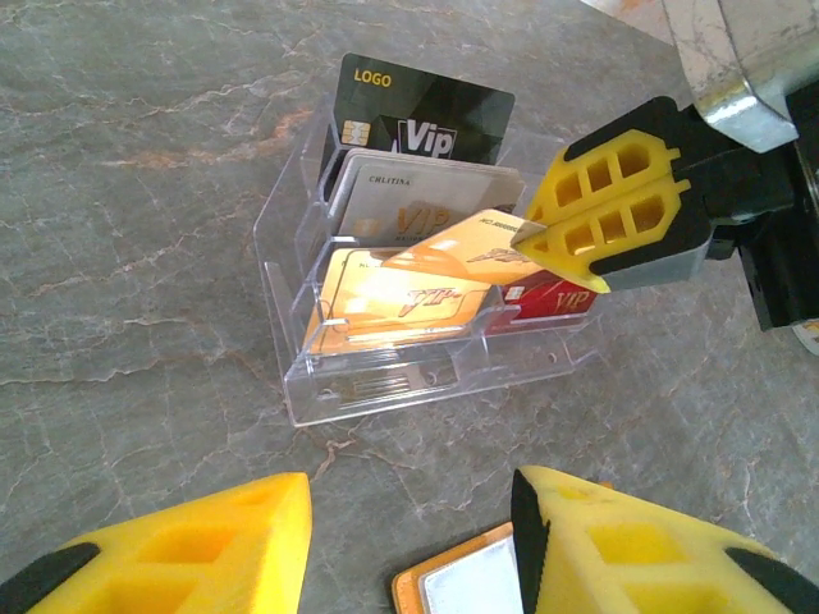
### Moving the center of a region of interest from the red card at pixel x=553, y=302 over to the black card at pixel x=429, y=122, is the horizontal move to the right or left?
left

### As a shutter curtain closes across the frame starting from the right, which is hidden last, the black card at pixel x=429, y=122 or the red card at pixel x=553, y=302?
the black card

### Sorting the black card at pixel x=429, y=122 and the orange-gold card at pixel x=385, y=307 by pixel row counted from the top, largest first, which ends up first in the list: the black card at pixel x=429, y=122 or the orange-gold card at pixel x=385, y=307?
the orange-gold card

